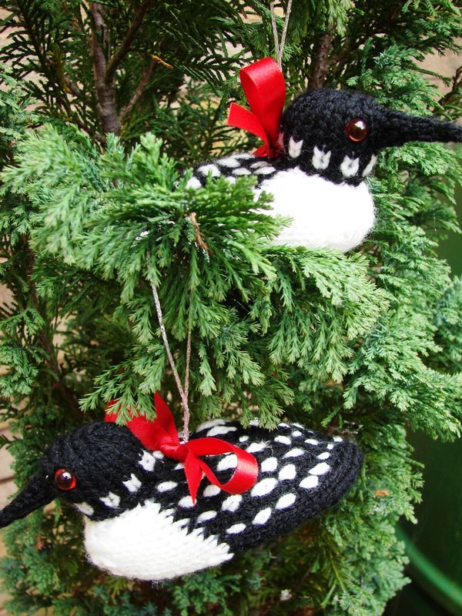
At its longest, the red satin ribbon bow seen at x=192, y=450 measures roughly 0.060 meters.
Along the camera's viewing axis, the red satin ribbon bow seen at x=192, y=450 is 0.282 meters out.
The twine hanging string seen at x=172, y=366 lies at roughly 0.266 meters from the camera.
